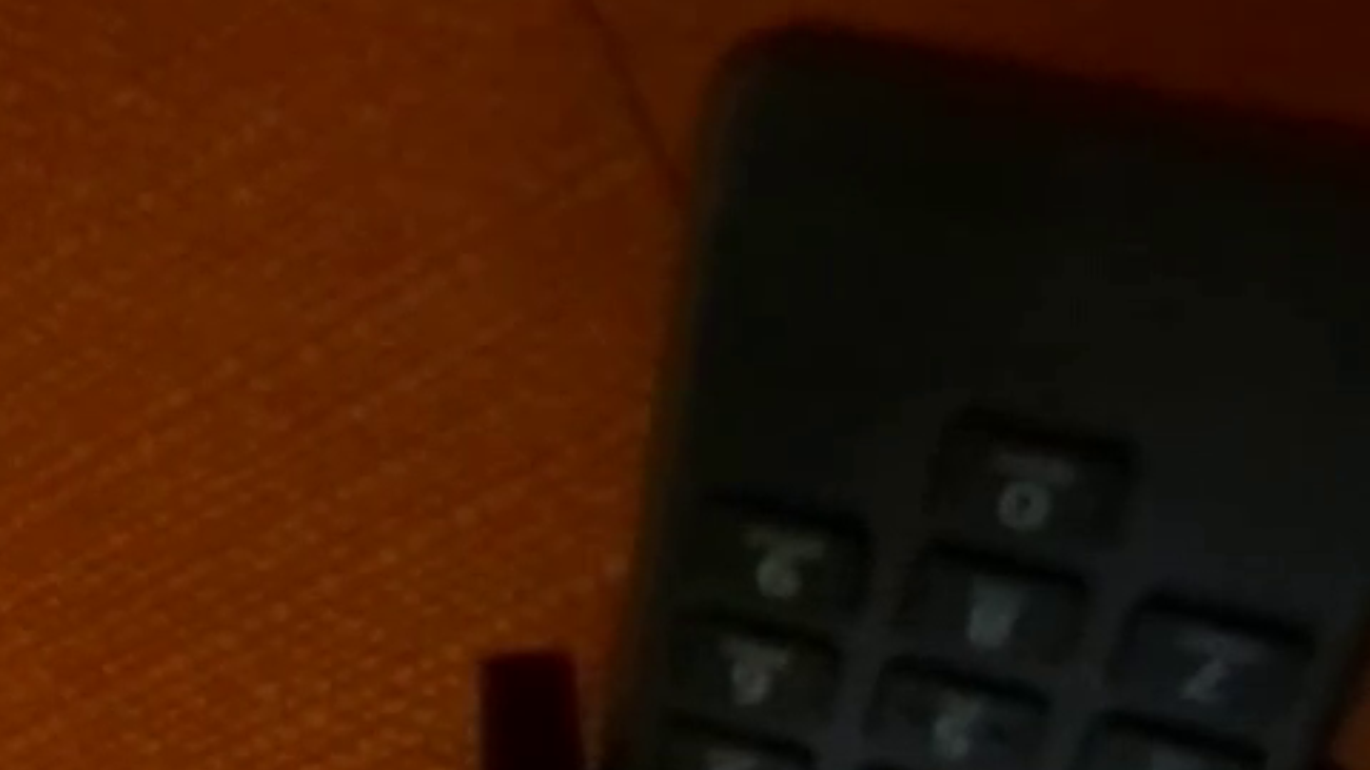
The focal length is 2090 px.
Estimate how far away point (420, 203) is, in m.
0.197
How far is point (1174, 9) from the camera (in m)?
0.172
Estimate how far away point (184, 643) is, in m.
0.212
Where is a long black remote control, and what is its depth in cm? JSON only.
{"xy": [1097, 329], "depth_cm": 12.0}
